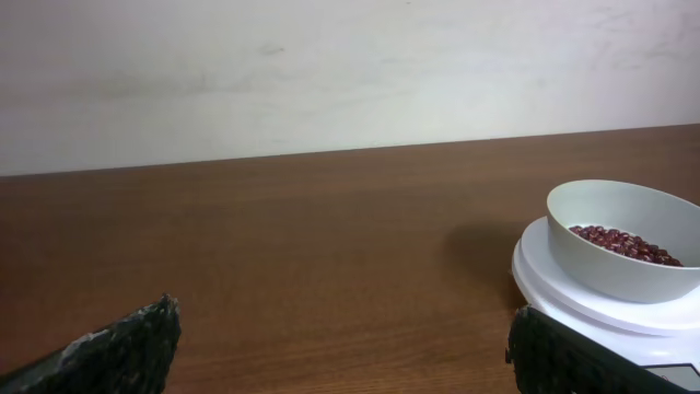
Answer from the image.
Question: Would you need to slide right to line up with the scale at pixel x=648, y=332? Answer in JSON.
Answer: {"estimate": true}

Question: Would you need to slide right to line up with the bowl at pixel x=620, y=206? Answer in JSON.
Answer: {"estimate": true}

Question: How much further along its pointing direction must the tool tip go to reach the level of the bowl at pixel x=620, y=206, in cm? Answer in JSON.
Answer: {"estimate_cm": 21.5}

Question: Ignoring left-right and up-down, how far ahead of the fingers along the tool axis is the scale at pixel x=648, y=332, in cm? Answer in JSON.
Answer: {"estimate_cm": 11.3}

